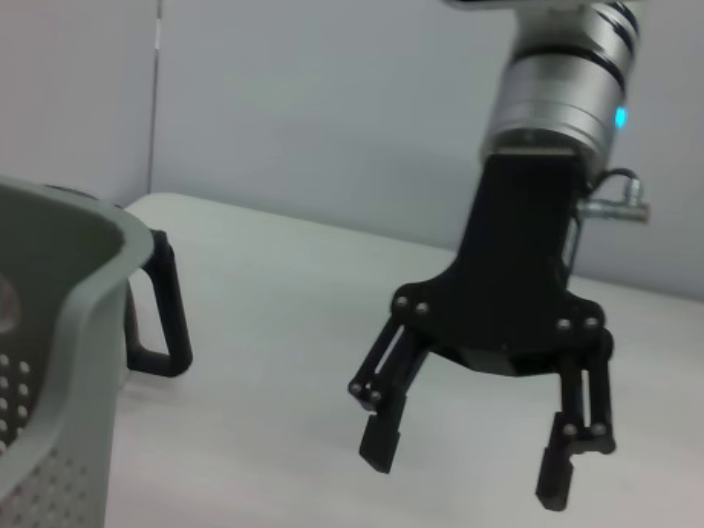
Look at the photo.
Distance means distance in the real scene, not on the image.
- Tell me how far it is between point (308, 184) and point (109, 401).
- 61.3 centimeters
- does the camera sit more than 30 centimeters from point (348, 492)
- Yep
- Find the distance between point (233, 319) and the camera.
- 69.4 centimeters
- Not the pixel distance, the real one: how far is point (648, 410) from point (233, 319)?
- 29.9 centimeters
- What's the depth to point (398, 395)?
- 39.8 centimeters
- I'd like to know how much farther point (283, 216) is than point (109, 401) from where the camera is.
- 61.1 centimeters
